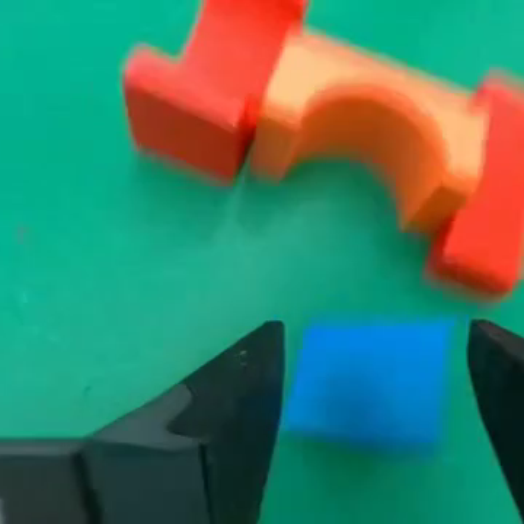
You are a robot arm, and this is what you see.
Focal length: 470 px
[request] With x counting up from the image's left edge, would assigning the small red block @ [482, 240]'s x to the red U-shaped block @ [195, 93] by mistake give an x that is too small or too large?
[reply] Too large.
[request] If a detector's box slid from the small red block @ [482, 240] onto the red U-shaped block @ [195, 93] by mistake, did it slide left or right?
[reply] Left.
